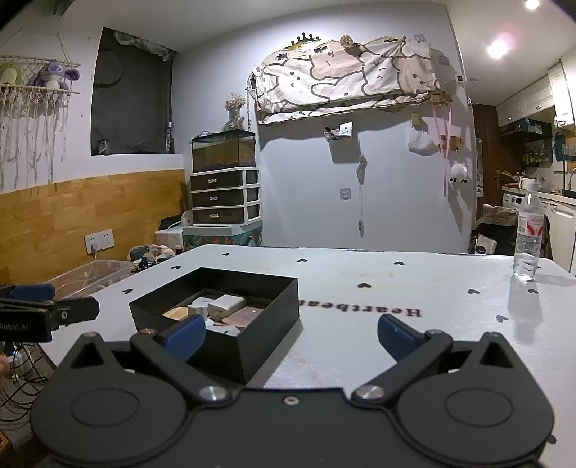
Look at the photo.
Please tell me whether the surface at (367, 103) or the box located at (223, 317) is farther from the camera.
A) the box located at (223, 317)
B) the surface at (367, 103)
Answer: B
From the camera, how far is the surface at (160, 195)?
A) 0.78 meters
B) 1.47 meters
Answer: B
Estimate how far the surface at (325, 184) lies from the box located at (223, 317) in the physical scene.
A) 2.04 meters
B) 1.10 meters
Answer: B
